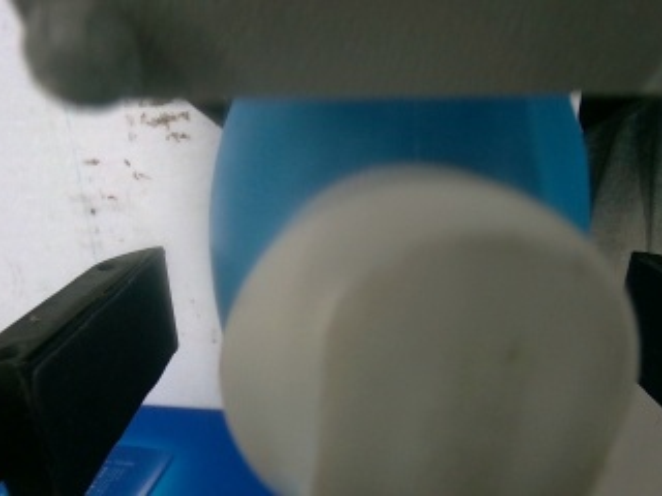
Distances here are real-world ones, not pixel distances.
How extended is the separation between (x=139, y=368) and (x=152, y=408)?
282mm

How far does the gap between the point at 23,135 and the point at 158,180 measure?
8.7cm

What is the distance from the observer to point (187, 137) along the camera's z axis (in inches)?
10.70

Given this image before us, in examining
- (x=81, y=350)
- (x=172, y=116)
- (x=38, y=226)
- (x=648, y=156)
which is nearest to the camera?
(x=81, y=350)

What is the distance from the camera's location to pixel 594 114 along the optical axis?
436mm

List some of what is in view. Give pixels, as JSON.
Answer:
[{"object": "white cap", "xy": [427, 342]}]

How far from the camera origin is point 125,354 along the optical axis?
0.08m

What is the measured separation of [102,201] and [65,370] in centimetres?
25.5

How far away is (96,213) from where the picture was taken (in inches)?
11.55

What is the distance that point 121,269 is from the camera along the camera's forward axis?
0.08 metres

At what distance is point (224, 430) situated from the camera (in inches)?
12.11

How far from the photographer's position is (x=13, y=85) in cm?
27.4

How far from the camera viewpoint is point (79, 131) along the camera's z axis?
10.94 inches

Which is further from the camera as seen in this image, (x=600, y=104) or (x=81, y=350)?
(x=600, y=104)

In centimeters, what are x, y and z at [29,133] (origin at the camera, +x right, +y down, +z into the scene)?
(-18.5, -7.1, 28.2)

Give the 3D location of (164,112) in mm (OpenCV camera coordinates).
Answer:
(-98, -80, 269)

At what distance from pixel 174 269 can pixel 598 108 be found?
1.372ft

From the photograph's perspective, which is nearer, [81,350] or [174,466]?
[81,350]
